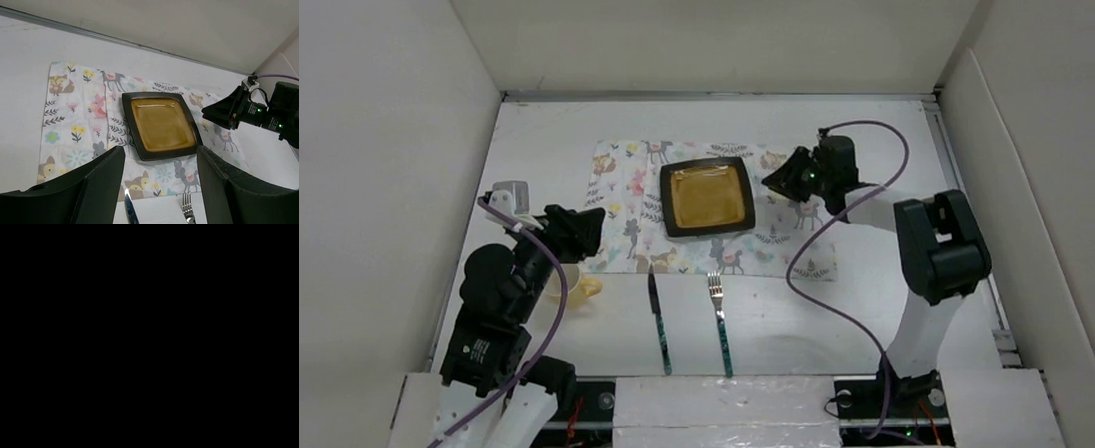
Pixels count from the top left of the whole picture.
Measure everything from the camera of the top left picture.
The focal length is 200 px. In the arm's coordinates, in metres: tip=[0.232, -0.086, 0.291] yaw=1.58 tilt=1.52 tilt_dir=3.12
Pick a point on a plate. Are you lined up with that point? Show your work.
Plate: at (161, 124)
Spot straight below the gripper: (95, 220)
Error right in the picture ≈ 0.124 m
Error up in the picture ≈ 0.244 m
Picture right, in the arm's axes = (cos(yaw), sin(yaw)) = (cos(1.58), sin(1.58)) = (-0.009, 1.000)
Picture up, in the arm's axes = (-sin(yaw), cos(yaw)) = (-1.000, -0.009)
Move = error right × picture right + error up × picture up = 0.124 × (-0.009, 1.000) + 0.244 × (-1.000, -0.009) = (-0.245, 0.122) m
Goal = tip + move = (0.232, -0.086) + (-0.245, 0.122) = (-0.013, 0.036) m
Length of the move = √((-0.245)² + 0.122²) = 0.274 m
Lined up (within 0.02 m)? 0.274 ≥ 0.02, so no
